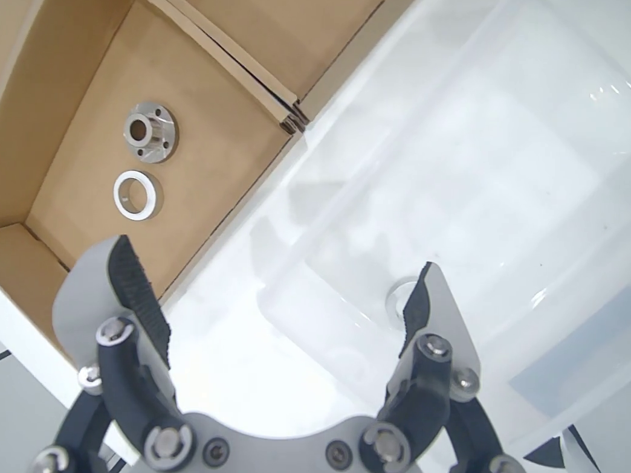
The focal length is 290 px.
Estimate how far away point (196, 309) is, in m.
0.31
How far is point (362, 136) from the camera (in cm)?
23.5
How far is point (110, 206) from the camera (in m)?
0.31
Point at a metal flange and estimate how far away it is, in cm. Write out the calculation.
Location: (148, 130)
Edge pixels: (150, 102), (150, 163)
Size in the image = 163 - 102 = 61 px
True size ≈ 5.6 cm
Depth = focal length × true size / size in the image = 290 × 5.6 / 61 = 26.6 cm
